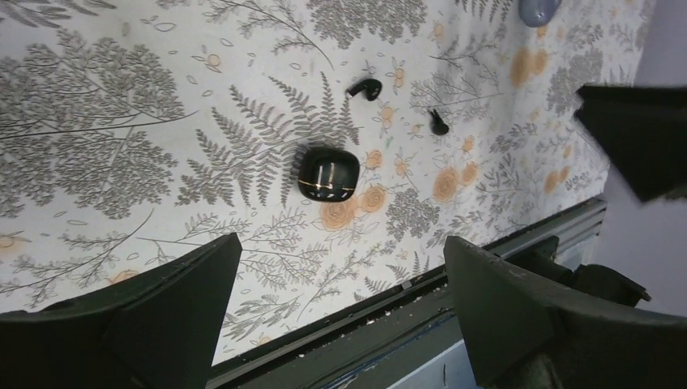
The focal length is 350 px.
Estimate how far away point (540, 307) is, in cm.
7.6
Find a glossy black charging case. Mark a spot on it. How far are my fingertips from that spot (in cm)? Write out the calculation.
Where the fingertips would meet: pixel (339, 242), depth ≈ 14.9 cm
Glossy black charging case: pixel (330, 166), depth ≈ 27.4 cm
Ahead = object depth - fingertip depth = 27.4 - 14.9 = 12.5 cm
Right of the fingertips ≈ -1.0 cm
Down from the fingertips ≈ -4.3 cm
Total distance = sqrt(ahead^2 + right^2 + down^2) = sqrt(12.5^2 + (-1.0)^2 + (-4.3)^2) = 13.3 cm
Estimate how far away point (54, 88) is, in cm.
18.5
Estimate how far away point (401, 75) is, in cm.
31.6
